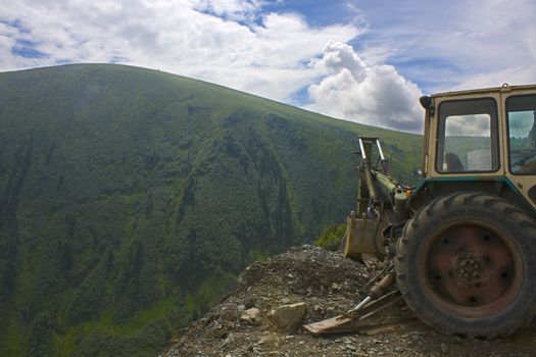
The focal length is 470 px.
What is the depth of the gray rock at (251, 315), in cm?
672.7
